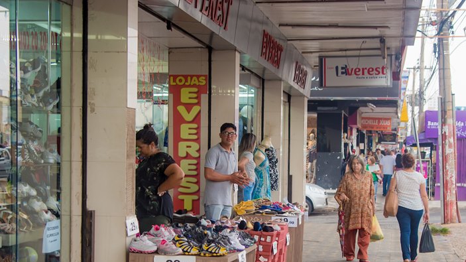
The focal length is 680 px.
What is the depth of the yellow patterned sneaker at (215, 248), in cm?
519.9
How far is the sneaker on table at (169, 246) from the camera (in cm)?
516.0
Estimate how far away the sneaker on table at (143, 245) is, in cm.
523.4
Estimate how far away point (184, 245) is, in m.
5.250
